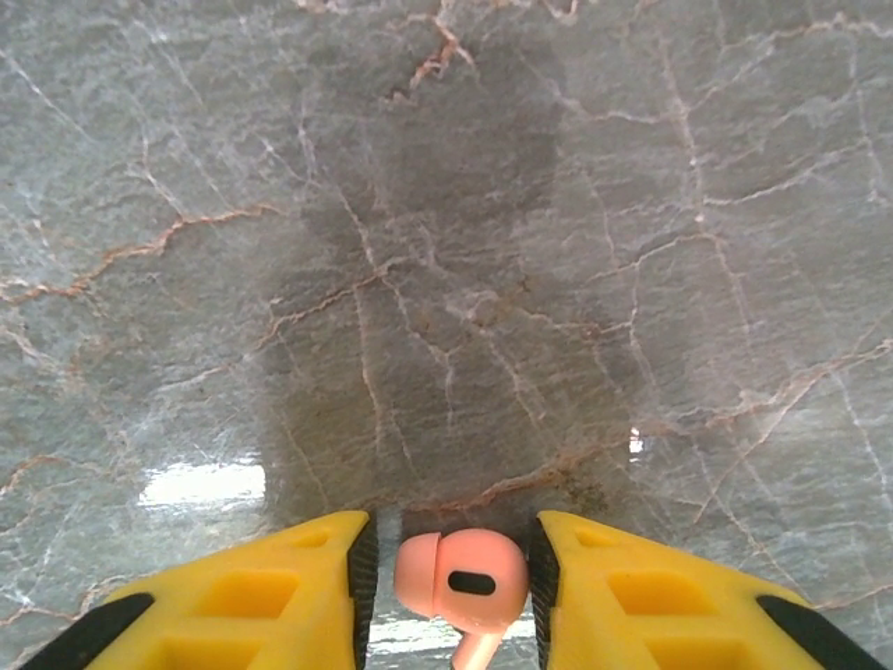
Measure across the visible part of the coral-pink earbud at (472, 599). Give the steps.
Real size: about 2.0 cm
Endpoints: (398, 599), (525, 599)
Size in the image = 525 - 398 = 127 px
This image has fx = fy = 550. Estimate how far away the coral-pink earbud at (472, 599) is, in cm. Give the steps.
Depth = focal length * real size / size in the image = 550 * 2.0 / 127 = 8.7 cm
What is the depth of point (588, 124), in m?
0.072
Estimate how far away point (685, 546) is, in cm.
9.5
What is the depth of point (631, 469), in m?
0.090
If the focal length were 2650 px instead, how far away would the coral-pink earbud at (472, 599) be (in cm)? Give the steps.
Depth = focal length * real size / size in the image = 2650 * 2.0 / 127 = 41.7 cm
